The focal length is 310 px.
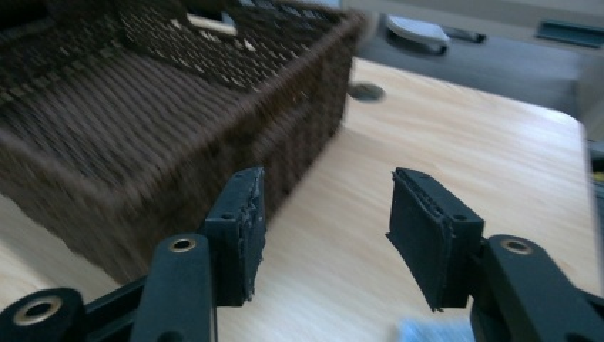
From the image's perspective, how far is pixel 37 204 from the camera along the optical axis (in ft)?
0.68

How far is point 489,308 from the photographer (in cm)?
6.4

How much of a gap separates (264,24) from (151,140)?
0.553 ft

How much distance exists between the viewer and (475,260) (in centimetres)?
6.9

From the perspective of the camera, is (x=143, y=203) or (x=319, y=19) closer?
(x=143, y=203)

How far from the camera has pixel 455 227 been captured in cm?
6.9

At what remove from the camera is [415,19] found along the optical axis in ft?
4.45

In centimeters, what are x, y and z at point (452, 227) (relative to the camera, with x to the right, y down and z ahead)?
(3.4, 1.3, 6.9)

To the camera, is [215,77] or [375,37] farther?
[375,37]

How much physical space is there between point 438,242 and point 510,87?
185.9 centimetres

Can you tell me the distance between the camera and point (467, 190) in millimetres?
292

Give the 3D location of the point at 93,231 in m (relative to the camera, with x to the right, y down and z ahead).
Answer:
(-0.115, 0.034, 0.170)

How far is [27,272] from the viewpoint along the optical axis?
228 mm

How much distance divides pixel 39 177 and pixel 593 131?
69.42 inches

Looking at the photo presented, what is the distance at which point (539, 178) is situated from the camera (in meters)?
0.30

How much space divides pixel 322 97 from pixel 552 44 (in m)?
1.38

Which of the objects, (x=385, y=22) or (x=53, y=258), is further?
(x=385, y=22)

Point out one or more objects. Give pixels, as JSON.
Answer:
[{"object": "basket", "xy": [214, 121]}]
